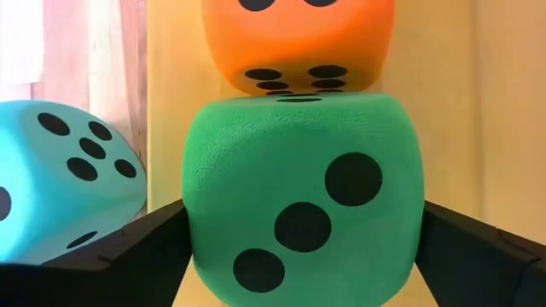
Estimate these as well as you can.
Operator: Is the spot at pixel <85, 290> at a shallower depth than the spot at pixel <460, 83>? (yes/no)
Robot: Yes
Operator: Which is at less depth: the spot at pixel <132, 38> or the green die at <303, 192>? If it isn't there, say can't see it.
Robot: The green die at <303, 192>
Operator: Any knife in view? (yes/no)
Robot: No
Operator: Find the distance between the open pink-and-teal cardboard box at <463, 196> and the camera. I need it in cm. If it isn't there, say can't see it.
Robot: can't see it
